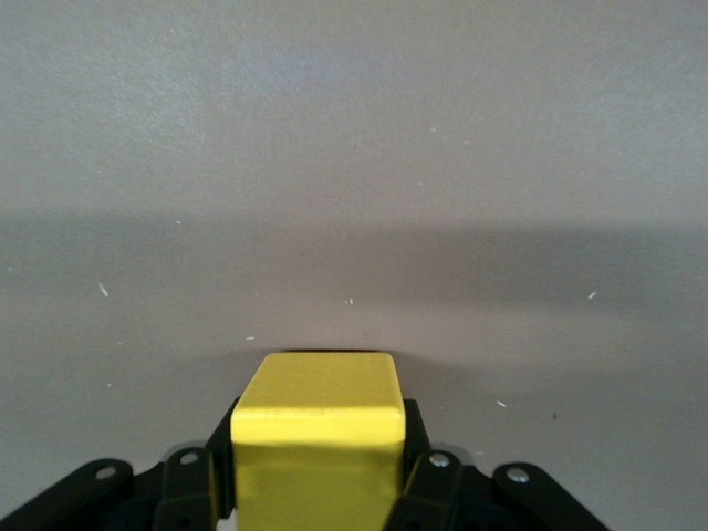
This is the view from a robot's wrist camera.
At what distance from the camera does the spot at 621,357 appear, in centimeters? 16.7 cm
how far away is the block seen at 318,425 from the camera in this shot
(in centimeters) 12.3 cm
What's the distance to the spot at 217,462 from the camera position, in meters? 0.123 m
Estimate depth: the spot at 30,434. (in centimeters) 19.1 cm
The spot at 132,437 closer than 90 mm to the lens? No
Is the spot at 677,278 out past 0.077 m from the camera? Yes
